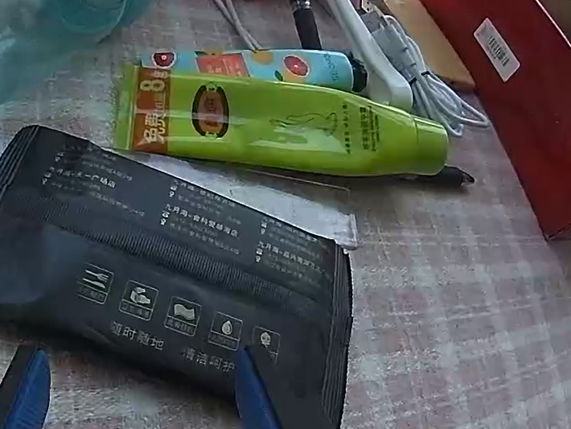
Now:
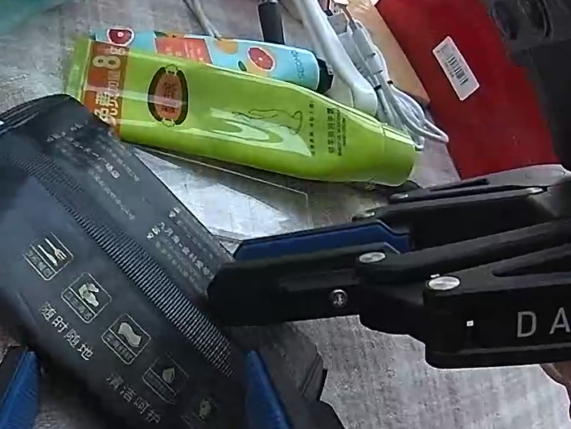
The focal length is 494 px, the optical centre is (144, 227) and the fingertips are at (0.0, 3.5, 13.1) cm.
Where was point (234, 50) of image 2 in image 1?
[270, 60]
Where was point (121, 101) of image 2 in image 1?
[167, 121]
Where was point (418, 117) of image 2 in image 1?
[457, 104]
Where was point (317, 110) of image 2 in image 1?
[350, 110]
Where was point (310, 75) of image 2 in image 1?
[344, 76]
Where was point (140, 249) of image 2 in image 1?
[188, 252]
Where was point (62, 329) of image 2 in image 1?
[116, 327]
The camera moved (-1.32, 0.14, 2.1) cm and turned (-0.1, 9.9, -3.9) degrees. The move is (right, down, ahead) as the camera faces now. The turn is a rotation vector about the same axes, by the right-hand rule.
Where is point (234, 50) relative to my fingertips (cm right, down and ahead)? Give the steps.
Same point in image 1: (270, 60)
Lens distortion: too large to triangulate
Depth by eye ≈ 20.6 cm
Right of the camera ≈ 4.0 cm
Down from the camera ≈ -7.8 cm
From the fingertips = (right, down, depth) - fingertips = (4.0, -7.8, 20.6) - (0.0, 3.5, 13.1) = (4.0, -11.3, 7.5) cm
Is that point where the fingertips would close? no
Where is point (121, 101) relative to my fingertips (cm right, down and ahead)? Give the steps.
Same point in image 1: (167, 121)
Lens distortion: small
Corrected for the turn = (167, 121) rotated by (0.1, -9.9, 3.9) degrees = (89, 118)
Parallax in x = 89 - 121 = -32 px
Pixels from centre = 89 - 144 = -55 px
Depth = (focal length * move right - pixels from centre * move ahead) / parallax = (494 * (-1.32) - (-55) * 2.1) / (-32) = (-652.08 - (-115.5)) / (-32) = -536.58 / (-32) = 16.8 cm
Right of the camera = (x - centre x) * depth / focal length = (121 - 144) * 16.8 / 494 = -0.8 cm
Down from the camera = (y - centre y) * depth / focal length = (101 - 227) * 16.8 / 494 = -4.3 cm
From the fingertips = (right, down, depth) - fingertips = (-0.8, -4.3, 16.8) - (0.0, 3.5, 13.1) = (-0.8, -7.8, 3.7) cm
Is that point where the fingertips would close? no
